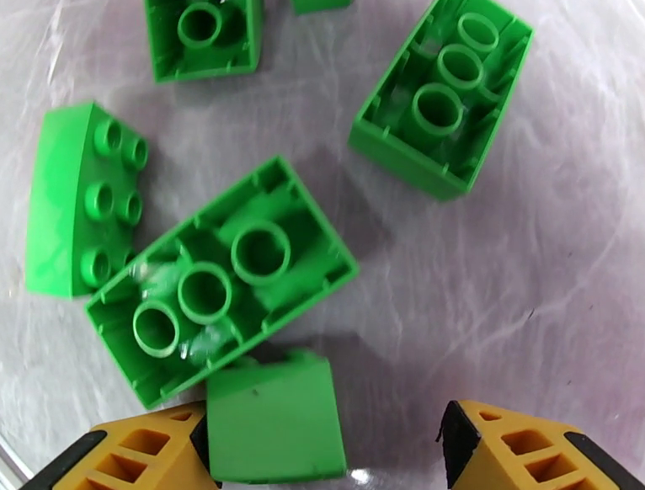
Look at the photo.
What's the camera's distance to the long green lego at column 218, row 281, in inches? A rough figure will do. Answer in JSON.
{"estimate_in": 3}
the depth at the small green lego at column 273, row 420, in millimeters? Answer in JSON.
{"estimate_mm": 73}
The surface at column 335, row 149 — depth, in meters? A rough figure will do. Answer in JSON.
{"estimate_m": 0.10}
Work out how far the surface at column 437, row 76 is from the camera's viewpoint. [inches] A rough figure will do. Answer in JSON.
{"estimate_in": 3}
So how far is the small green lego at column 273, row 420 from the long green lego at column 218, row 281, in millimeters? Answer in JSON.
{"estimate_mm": 35}
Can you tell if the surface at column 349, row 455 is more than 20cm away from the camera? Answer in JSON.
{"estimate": false}
